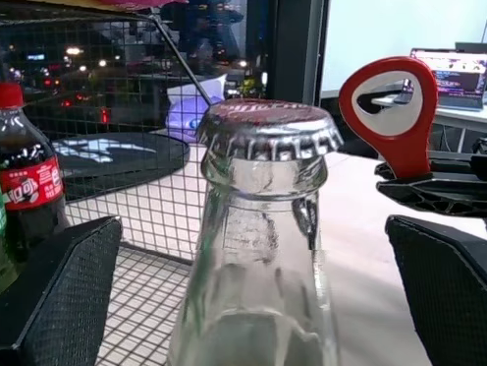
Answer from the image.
Sweeping your eyes across this photo in one direction, from which side, left or right, should you start so that the red bottle opener is seen before the cap seen at column 247, row 129? -> right
A vertical line sweeps across the photo from left to right. Which does it reach last, the red bottle opener or the cap seen at column 247, row 129? -> the red bottle opener
If a depth cutoff kept only the closer of the cap seen at column 247, row 129 and the red bottle opener, would the cap seen at column 247, row 129 be kept? -> yes
